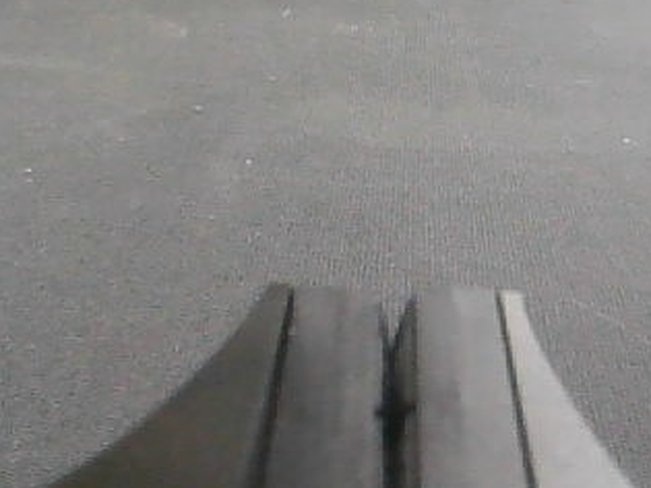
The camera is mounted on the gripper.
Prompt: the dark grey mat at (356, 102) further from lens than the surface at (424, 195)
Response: yes

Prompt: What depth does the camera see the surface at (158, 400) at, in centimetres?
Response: 33.5 cm

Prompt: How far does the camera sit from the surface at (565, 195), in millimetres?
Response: 501 mm

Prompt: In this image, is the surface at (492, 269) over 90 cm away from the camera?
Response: no

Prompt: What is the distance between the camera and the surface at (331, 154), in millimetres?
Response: 520 mm

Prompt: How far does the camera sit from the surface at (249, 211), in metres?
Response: 0.455 m

